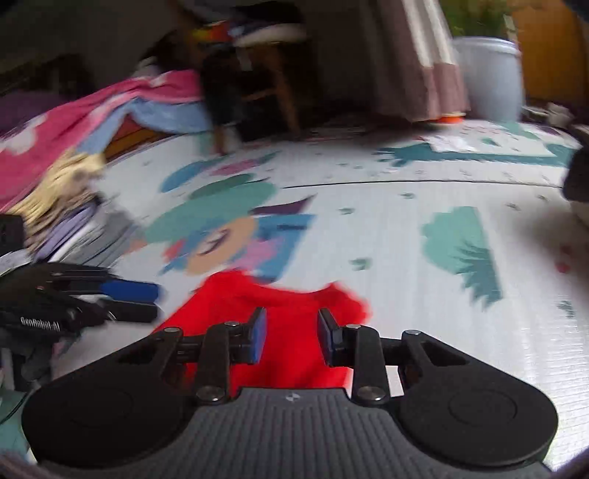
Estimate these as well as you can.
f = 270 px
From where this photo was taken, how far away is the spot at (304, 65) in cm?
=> Approximately 110.5 cm.
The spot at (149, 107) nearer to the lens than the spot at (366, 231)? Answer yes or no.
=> No.
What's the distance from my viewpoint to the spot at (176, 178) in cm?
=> Approximately 94.7 cm.
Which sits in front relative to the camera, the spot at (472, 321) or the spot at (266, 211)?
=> The spot at (472, 321).
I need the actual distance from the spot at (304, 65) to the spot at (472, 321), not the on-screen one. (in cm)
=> Approximately 131.2 cm.
